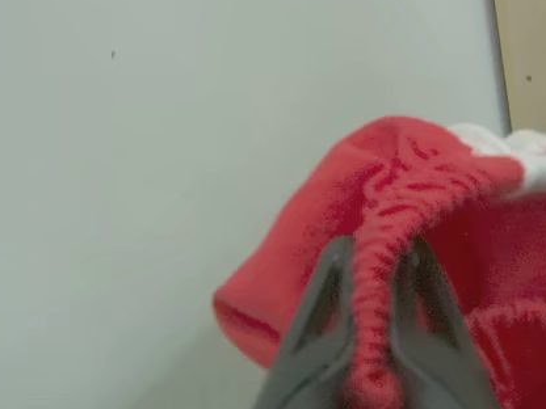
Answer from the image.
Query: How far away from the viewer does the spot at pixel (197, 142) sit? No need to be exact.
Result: Approximately 26 inches.
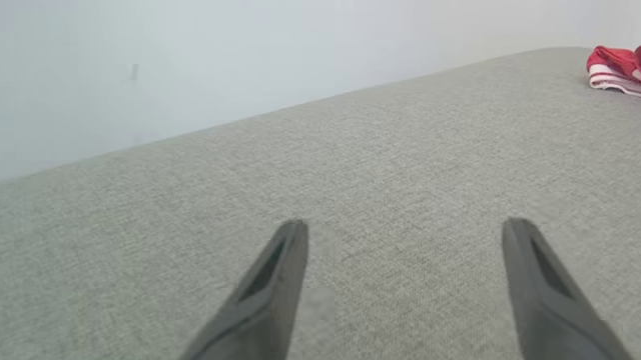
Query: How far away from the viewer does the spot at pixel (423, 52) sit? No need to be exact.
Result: Approximately 24 inches.
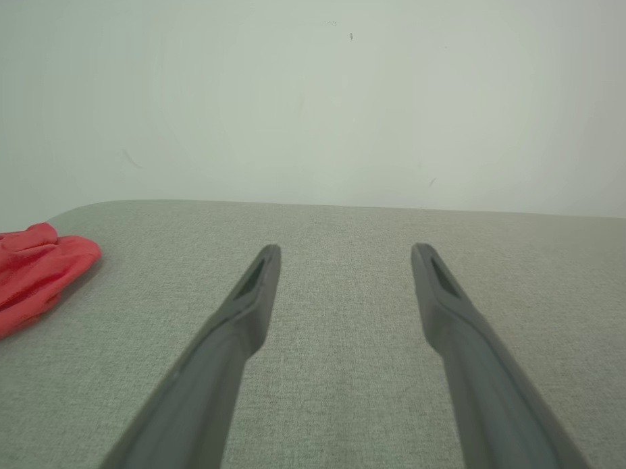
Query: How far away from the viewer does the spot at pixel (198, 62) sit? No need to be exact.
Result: Approximately 23 inches.
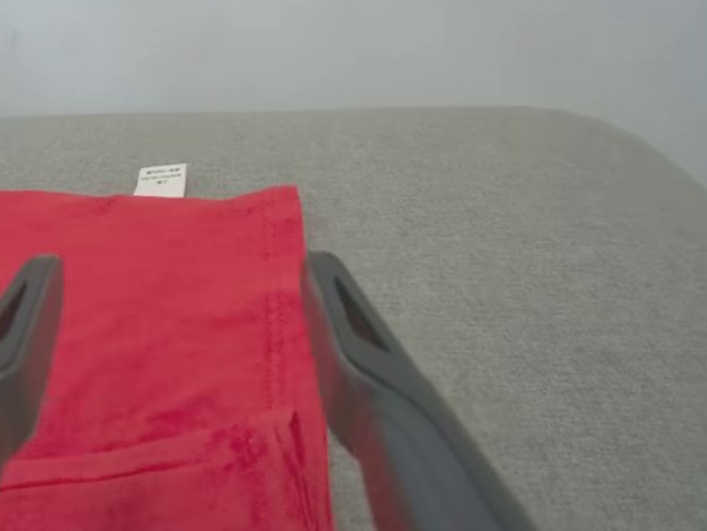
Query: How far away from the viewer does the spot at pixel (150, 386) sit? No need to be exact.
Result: Approximately 8 inches.
